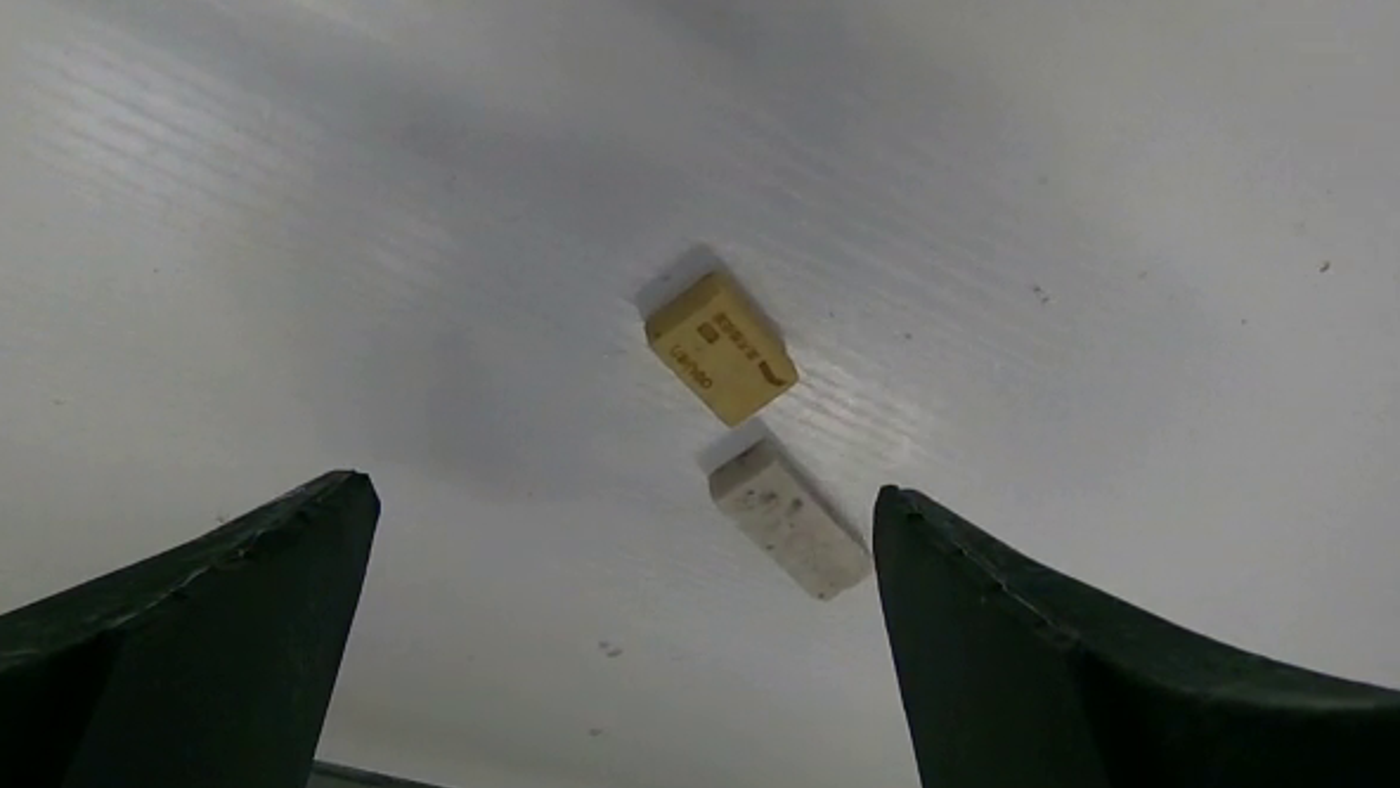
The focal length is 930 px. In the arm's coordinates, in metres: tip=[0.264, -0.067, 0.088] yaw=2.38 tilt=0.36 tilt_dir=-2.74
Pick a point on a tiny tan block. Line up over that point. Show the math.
Tiny tan block: pixel (710, 334)
Spot straight below the gripper: (580, 290)
Gap right in the picture ≈ 0.028 m
Gap up in the picture ≈ -0.008 m
Picture right, in the arm's axes = (cos(yaw), sin(yaw)) = (cos(2.38), sin(2.38)) = (-0.724, 0.690)
Picture up, in the arm's axes = (-sin(yaw), cos(yaw)) = (-0.690, -0.724)
Move = gap right × picture right + gap up × picture up = 0.028 × (-0.724, 0.690) + (-0.008) × (-0.690, -0.724) = (-0.015, 0.025) m
Goal = tip + move = (0.264, -0.067) + (-0.015, 0.025) = (0.249, -0.042) m
Distance to move = √((-0.015)² + 0.025²) = 0.029 m
Lined up already (within 0.02 m)? 0.029 ≥ 0.02, so no
